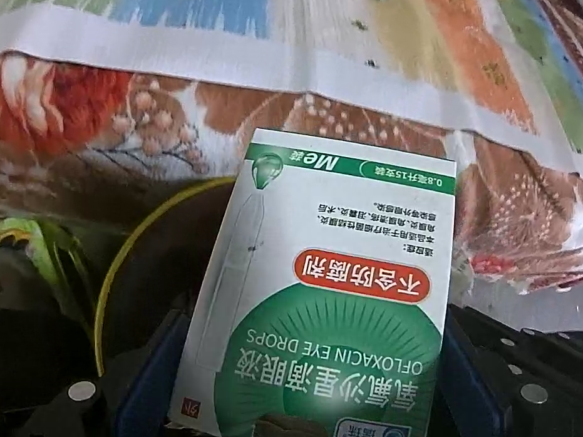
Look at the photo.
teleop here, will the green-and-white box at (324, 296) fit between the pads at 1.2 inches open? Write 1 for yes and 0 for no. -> 0
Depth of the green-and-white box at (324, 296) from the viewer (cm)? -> 9.8 centimeters
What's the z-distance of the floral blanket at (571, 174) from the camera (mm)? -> 381 millimeters
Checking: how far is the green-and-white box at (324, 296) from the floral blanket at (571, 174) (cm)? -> 42.7 centimeters
